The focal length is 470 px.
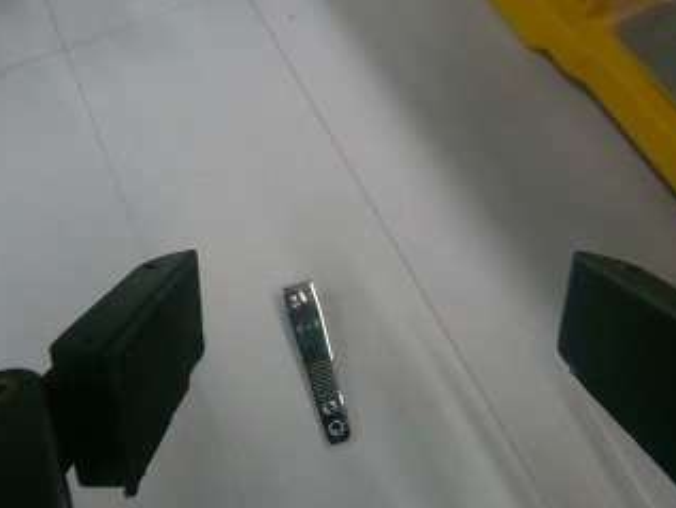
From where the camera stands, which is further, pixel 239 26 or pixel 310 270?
pixel 239 26

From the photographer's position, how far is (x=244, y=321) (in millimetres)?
178

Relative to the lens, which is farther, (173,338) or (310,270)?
(310,270)

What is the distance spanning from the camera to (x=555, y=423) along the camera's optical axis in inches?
6.55

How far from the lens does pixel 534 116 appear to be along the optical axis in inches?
8.26

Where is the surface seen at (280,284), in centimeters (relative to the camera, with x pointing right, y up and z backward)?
(-2.3, -1.2, -18.3)

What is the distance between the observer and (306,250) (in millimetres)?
188

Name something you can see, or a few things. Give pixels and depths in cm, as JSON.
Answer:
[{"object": "nail clipper", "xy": [316, 359], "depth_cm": 16.5}]

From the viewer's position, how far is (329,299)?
7.15 inches

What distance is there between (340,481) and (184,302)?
0.11 m

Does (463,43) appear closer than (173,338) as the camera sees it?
No

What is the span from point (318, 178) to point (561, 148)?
108mm

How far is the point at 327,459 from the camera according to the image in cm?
16.2

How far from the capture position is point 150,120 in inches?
8.19

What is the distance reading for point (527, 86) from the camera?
21.6 cm

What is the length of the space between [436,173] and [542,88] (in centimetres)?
7.0

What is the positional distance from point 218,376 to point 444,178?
0.401 feet

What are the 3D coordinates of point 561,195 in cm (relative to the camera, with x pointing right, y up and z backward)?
(9.5, 2.5, -19.7)
